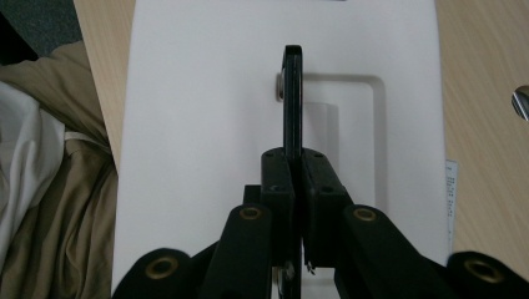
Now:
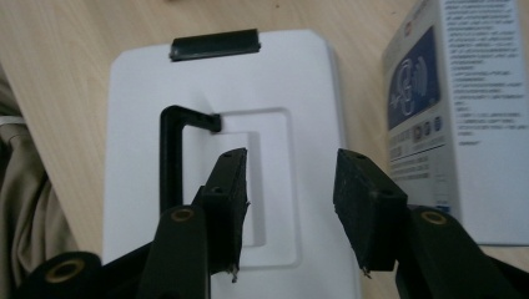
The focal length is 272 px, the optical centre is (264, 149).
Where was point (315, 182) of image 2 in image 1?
hidden
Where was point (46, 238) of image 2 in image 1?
[91, 241]
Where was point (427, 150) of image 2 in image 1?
hidden
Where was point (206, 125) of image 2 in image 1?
[260, 200]
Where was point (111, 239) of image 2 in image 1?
hidden
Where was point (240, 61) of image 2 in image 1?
hidden
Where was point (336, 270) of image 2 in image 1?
out of view
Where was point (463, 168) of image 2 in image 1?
hidden
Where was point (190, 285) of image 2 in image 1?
on the gripper
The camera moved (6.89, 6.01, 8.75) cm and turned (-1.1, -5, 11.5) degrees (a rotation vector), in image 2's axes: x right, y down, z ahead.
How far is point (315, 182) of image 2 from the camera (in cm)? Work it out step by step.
In image 1: hidden, so can't triangulate
Depth by eye: about 18.7 cm
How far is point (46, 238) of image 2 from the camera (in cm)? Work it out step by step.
In image 1: (91, 241)
Lens distortion: small
Without the rotation = (91, 241) rotated by (1.1, 5, -11.5) degrees = (143, 260)
Parallax in x = 143 - 46 = 97 px
Pixels from centre = 143 - 264 = -121 px
Depth = (focal length * move right - pixels from centre * move ahead) / parallax = (272 * 6.89 - (-121) * 8.75) / 97 = (1874.08 - (-1058.75)) / 97 = 2932.83 / 97 = 30.2 cm
